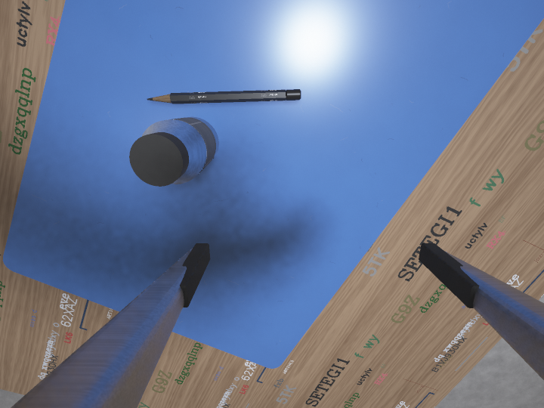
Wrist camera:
[request] Depth check: which is nearer the camera, the bottle at [174, 151] or the pencil at [230, 97]?
[reply] bottle
[request] I'm wondering how far the bottle at [174, 151] is from the pencil at [230, 97]. [cm] Roughly is fine. Leave out the unit.
[reply] 9
[request] Please report the distance between the lens and the spot at [285, 183]. [cm] Roughly is fine. Leave out the unit.
[reply] 25
